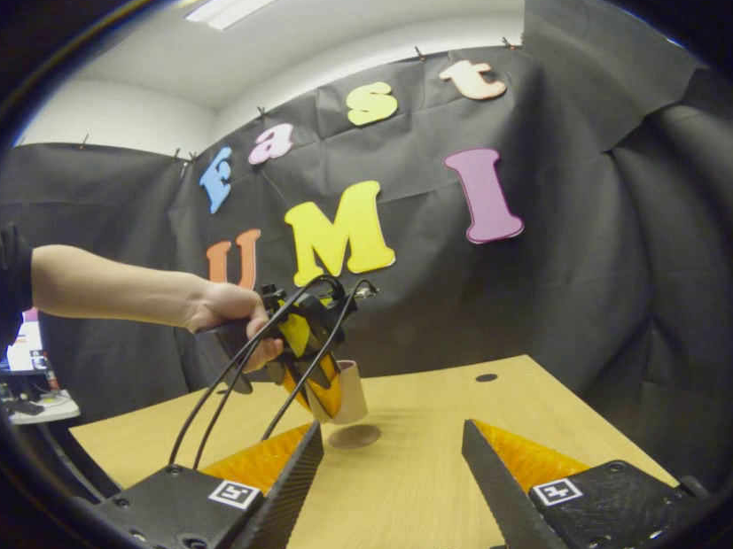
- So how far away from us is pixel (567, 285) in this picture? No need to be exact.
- About 22 inches
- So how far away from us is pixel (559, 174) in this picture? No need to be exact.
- About 23 inches
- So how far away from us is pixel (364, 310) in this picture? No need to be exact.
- About 30 inches
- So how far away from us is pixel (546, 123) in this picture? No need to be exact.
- About 23 inches
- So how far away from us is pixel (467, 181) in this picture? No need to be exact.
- About 27 inches
